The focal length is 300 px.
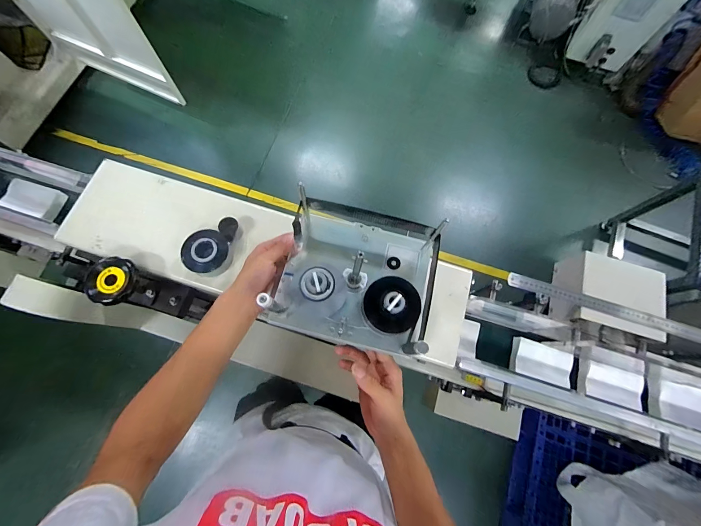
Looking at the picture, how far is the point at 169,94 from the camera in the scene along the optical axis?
1.950 m

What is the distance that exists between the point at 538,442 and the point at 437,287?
1359mm

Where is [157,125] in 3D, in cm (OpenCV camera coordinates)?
(-143.1, -101.9, 223.2)

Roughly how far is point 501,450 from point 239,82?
289.9cm

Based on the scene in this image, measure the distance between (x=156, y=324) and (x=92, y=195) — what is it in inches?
12.50

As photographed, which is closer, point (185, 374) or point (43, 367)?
point (185, 374)

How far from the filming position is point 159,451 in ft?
1.226

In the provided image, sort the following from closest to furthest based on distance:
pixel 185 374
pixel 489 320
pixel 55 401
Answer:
pixel 185 374, pixel 489 320, pixel 55 401

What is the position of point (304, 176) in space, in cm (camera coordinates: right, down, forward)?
(-32.5, -60.7, 210.8)

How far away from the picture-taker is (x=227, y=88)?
2295 mm

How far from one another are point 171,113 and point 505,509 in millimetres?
3135

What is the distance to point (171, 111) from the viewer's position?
2224mm

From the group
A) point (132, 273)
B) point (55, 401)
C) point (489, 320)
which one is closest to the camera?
point (132, 273)

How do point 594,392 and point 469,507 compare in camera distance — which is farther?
point 469,507

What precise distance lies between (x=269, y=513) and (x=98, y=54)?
2.836m

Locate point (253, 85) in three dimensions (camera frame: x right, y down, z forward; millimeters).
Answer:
(-733, -1339, 2273)

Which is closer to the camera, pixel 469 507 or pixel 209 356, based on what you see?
pixel 209 356

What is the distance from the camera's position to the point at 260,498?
0.302 meters

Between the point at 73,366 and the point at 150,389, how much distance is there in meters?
2.303

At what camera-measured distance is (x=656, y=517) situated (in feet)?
2.987

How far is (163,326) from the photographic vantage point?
0.733 m

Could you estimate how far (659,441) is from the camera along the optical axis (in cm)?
58.4

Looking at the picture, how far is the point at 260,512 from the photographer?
11.06 inches
